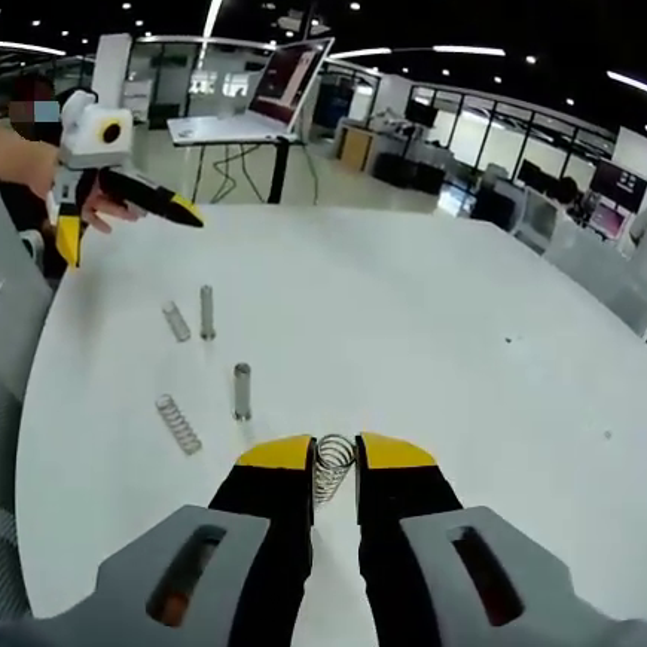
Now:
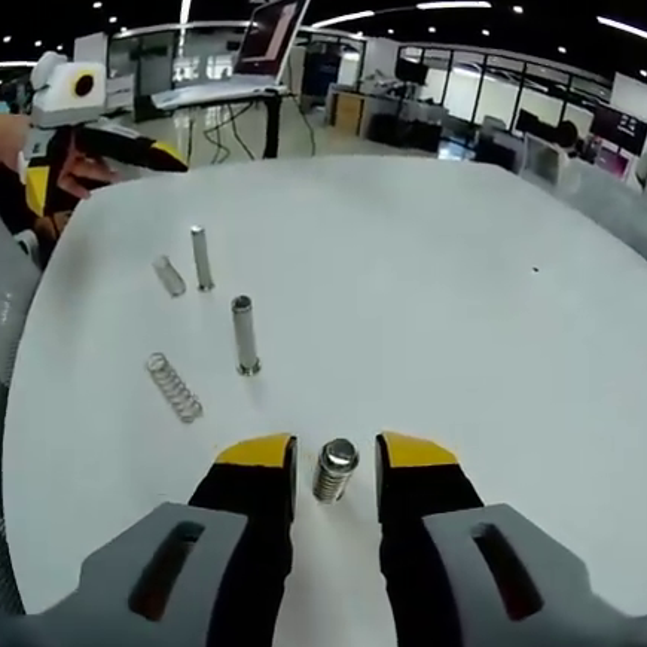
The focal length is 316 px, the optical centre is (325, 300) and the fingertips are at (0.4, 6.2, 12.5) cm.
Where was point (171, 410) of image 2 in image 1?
[175, 442]
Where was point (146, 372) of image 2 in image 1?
[155, 408]
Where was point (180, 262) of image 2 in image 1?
[186, 307]
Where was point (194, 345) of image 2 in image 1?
[195, 388]
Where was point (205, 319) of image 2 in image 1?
[207, 365]
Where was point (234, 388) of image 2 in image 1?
[229, 429]
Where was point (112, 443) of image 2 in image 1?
[122, 465]
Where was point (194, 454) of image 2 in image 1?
[192, 481]
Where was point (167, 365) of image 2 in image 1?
[173, 404]
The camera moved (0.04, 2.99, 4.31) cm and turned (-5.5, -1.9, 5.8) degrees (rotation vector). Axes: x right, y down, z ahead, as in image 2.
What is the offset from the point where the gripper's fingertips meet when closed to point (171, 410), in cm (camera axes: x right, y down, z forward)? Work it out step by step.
In image 1: (175, 442)
Lens distortion: too large to triangulate
Depth ≈ 17.3 cm
Right of the camera ≈ -9.7 cm
Down from the camera ≈ 6.9 cm
From the fingertips = (right, down, depth) − fingertips = (-9.7, 6.9, 17.3) − (0.4, 6.2, 12.5) = (-10.1, 0.7, 4.8) cm
Between the fingers? no
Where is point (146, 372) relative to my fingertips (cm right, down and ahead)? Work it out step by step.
In image 1: (155, 408)
Lens distortion: too large to triangulate
Depth ≈ 19.1 cm
Right of the camera ≈ -12.5 cm
Down from the camera ≈ 5.0 cm
From the fingertips = (right, down, depth) − fingertips = (-12.5, 5.0, 19.1) − (0.4, 6.2, 12.5) = (-12.9, -1.2, 6.6) cm
Between the fingers? no
